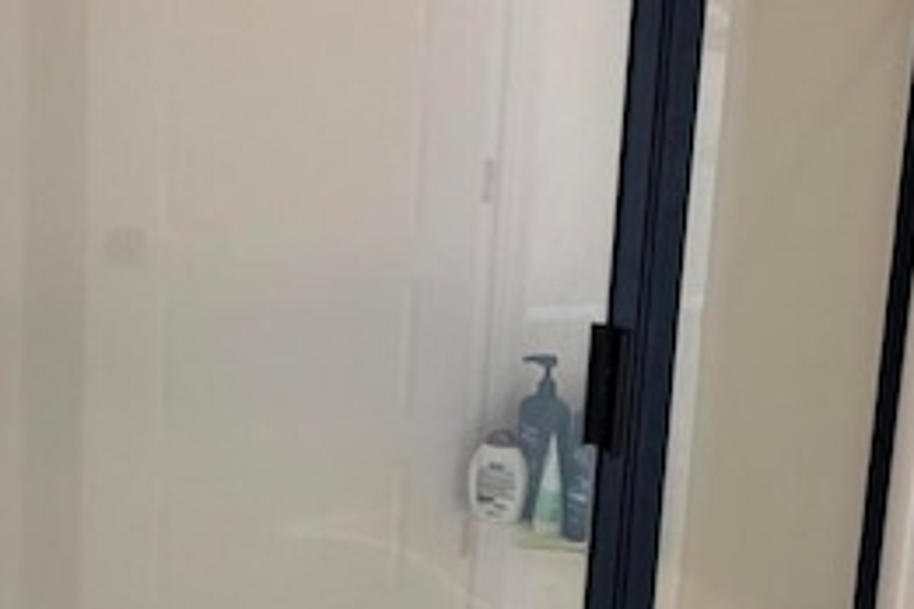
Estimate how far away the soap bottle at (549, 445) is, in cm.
203.7
